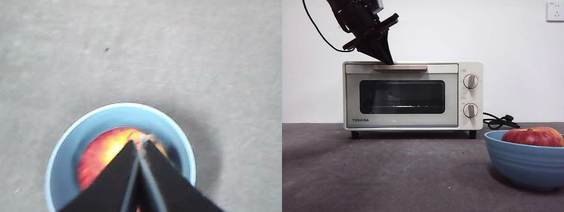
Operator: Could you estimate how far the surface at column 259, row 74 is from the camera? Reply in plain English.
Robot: By my estimate, the surface at column 259, row 74 is 403 mm from the camera.
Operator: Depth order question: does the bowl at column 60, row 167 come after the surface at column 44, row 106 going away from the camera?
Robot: No
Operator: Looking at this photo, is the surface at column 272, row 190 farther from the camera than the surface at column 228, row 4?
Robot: No
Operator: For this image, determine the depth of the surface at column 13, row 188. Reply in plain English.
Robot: From the viewpoint of this photo, the surface at column 13, row 188 is 399 mm away.
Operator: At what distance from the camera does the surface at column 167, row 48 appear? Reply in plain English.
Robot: The surface at column 167, row 48 sits 432 mm from the camera.
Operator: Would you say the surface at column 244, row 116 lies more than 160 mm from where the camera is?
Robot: Yes
